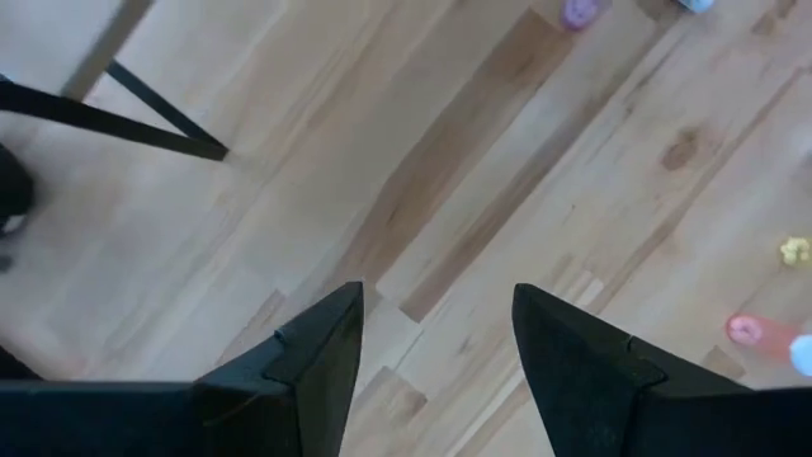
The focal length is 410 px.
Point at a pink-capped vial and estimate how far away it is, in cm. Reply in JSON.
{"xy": [774, 338], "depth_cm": 30.7}
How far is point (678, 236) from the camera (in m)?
0.303
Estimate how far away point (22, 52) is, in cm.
29.9
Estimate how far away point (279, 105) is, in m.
0.299
